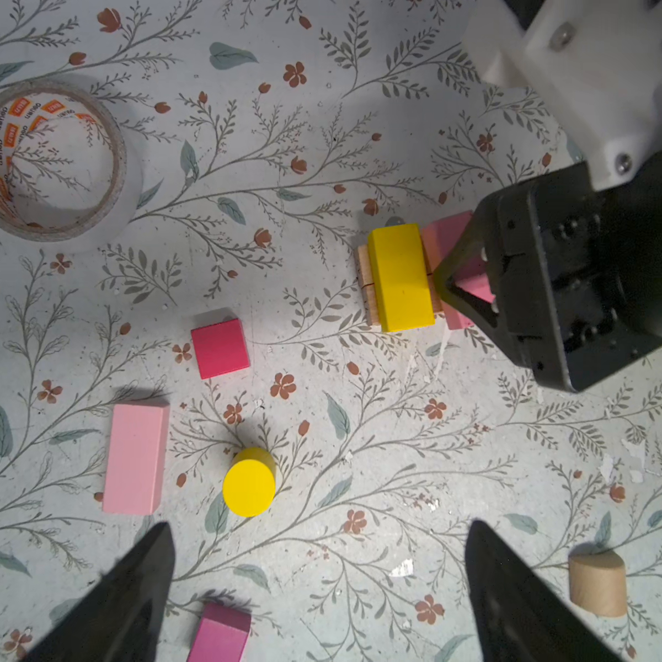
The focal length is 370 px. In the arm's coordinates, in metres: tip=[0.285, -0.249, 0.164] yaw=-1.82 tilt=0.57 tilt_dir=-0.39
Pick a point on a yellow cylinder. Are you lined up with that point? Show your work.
Yellow cylinder: at (250, 476)
Going straight down, the gripper lands at: (294, 437)
Error right in the picture ≈ -0.026 m
Error up in the picture ≈ -0.015 m
Picture right, in the arm's axes = (cos(yaw), sin(yaw)) = (cos(-1.82), sin(-1.82)) = (-0.247, -0.969)
Picture up, in the arm's axes = (-sin(yaw), cos(yaw)) = (0.969, -0.247)
Move = error right * picture right + error up * picture up = -0.026 * (-0.247, -0.969) + (-0.015) * (0.969, -0.247) = (-0.008, 0.029) m
Goal = tip + move = (0.285, -0.249) + (-0.008, 0.029) = (0.277, -0.220) m
Length of the move = sqrt((-0.008)^2 + 0.029^2) = 0.030 m
Lined up (within 0.02 m)? 0.030 >= 0.02, so no
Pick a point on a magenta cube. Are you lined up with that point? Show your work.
Magenta cube: at (220, 350)
Going straight down, the gripper lands at: (294, 437)
Error right in the picture ≈ -0.047 m
Error up in the picture ≈ 0.053 m
Picture right, in the arm's axes = (cos(yaw), sin(yaw)) = (cos(-1.82), sin(-1.82)) = (-0.247, -0.969)
Picture up, in the arm's axes = (-sin(yaw), cos(yaw)) = (0.969, -0.247)
Move = error right * picture right + error up * picture up = -0.047 * (-0.247, -0.969) + 0.053 * (0.969, -0.247) = (0.063, 0.032) m
Goal = tip + move = (0.285, -0.249) + (0.063, 0.032) = (0.348, -0.217) m
Length of the move = sqrt(0.063^2 + 0.032^2) = 0.071 m
Lined up (within 0.02 m)? 0.071 >= 0.02, so no
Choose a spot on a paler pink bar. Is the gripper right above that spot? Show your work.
Paler pink bar: at (132, 474)
Going straight down, the gripper lands at: (294, 437)
Error right in the picture ≈ -0.097 m
Error up in the picture ≈ -0.015 m
Picture right, in the arm's axes = (cos(yaw), sin(yaw)) = (cos(-1.82), sin(-1.82)) = (-0.247, -0.969)
Picture up, in the arm's axes = (-sin(yaw), cos(yaw)) = (0.969, -0.247)
Move = error right * picture right + error up * picture up = -0.097 * (-0.247, -0.969) + (-0.015) * (0.969, -0.247) = (0.009, 0.098) m
Goal = tip + move = (0.285, -0.249) + (0.009, 0.098) = (0.294, -0.151) m
Length of the move = sqrt(0.009^2 + 0.098^2) = 0.098 m
Lined up (within 0.02 m)? 0.098 >= 0.02, so no
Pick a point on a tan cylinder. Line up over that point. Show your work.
Tan cylinder: at (596, 573)
Going straight down, the gripper lands at: (294, 437)
Error right in the picture ≈ 0.198 m
Error up in the picture ≈ -0.084 m
Picture right, in the arm's axes = (cos(yaw), sin(yaw)) = (cos(-1.82), sin(-1.82)) = (-0.247, -0.969)
Picture up, in the arm's axes = (-sin(yaw), cos(yaw)) = (0.969, -0.247)
Move = error right * picture right + error up * picture up = 0.198 * (-0.247, -0.969) + (-0.084) * (0.969, -0.247) = (-0.130, -0.171) m
Goal = tip + move = (0.285, -0.249) + (-0.130, -0.171) = (0.155, -0.420) m
Length of the move = sqrt((-0.130)^2 + (-0.171)^2) = 0.215 m
Lined up to begin with (within 0.02 m)? 0.215 >= 0.02, so no
